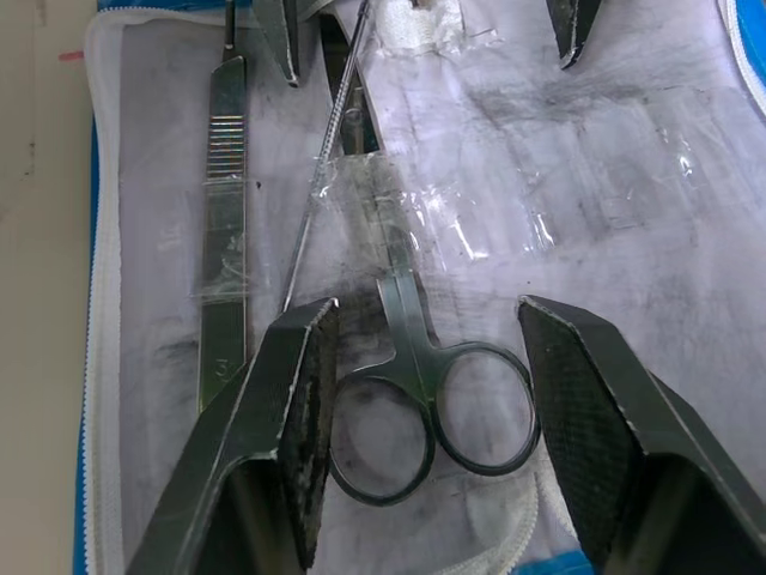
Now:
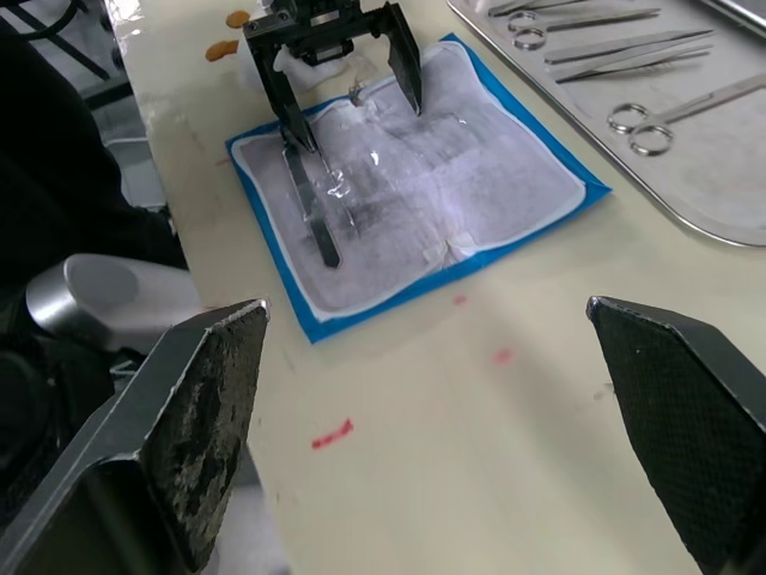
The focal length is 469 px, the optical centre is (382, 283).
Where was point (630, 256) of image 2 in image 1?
out of view
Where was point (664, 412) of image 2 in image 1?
on the gripper
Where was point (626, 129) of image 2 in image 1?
out of view
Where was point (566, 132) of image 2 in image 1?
out of view
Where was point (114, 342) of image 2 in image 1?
out of view
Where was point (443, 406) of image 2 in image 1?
out of view
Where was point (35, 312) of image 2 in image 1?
out of view
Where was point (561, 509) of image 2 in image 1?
out of view
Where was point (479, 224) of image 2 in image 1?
hidden
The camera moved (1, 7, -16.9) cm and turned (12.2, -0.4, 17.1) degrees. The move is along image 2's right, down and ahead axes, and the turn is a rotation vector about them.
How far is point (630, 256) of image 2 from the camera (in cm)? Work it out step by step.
Same point in image 1: out of view, so can't triangulate
Estimated depth ≈ 24.5 cm
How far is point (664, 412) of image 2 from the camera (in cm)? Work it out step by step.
Same point in image 1: it moves with the camera, so can't triangulate
Estimated depth ≈ 7.5 cm
